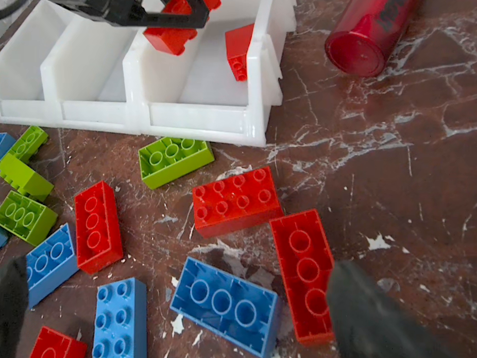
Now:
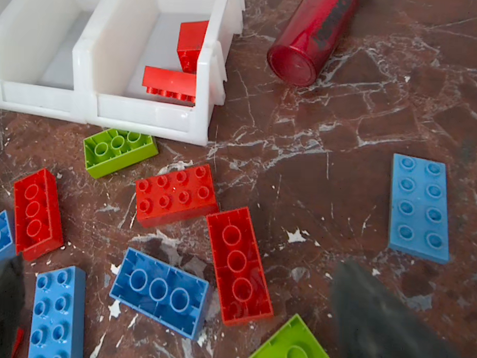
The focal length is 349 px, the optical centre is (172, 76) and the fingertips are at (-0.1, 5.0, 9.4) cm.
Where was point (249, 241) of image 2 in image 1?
[320, 246]
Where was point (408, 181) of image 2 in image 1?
out of view
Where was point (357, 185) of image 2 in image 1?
[450, 180]
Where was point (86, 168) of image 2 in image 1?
[142, 178]
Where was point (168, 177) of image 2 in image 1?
[225, 182]
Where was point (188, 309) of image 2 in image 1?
[256, 324]
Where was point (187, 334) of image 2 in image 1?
[256, 352]
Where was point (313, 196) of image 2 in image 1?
[396, 196]
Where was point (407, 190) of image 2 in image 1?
out of view
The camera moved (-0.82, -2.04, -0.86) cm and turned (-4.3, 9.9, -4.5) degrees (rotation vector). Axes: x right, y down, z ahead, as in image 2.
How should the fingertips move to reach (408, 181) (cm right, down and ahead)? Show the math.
Match in image 1: out of view, so can't triangulate
Depth ≈ 24.8 cm
Right of the camera ≈ 16.9 cm
Down from the camera ≈ 7.0 cm
From the fingertips = (right, down, depth) − fingertips = (16.9, 7.0, 24.8) − (-0.1, 5.0, 9.4) = (17.0, 2.0, 15.4) cm
Between the fingers? no
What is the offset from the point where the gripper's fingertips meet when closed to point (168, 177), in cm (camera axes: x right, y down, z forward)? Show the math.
Match in image 1: (225, 182)
Lens distortion: small
Without the rotation = (225, 182) rotated by (4.3, -9.9, 4.5) degrees = (157, 154)
Disparity in y = 154 − 177 = -23 px
Pixels from centre = 154 − 76 = 78 px
Depth = (focal length × move down − pixels from centre × move ahead) ÷ disparity = (349 × (-2.04) − 78 × (-0.86)) ÷ (-23) = (-711.96 − (-67.08)) ÷ (-23) = -644.88 ÷ (-23) = 28.0 cm
Right of the camera ≈ -0.3 cm
Down from the camera ≈ 7.6 cm
From the fingertips = (right, down, depth) − fingertips = (-0.3, 7.6, 28.0) − (-0.1, 5.0, 9.4) = (-0.2, 2.6, 18.6) cm
Between the fingers? no
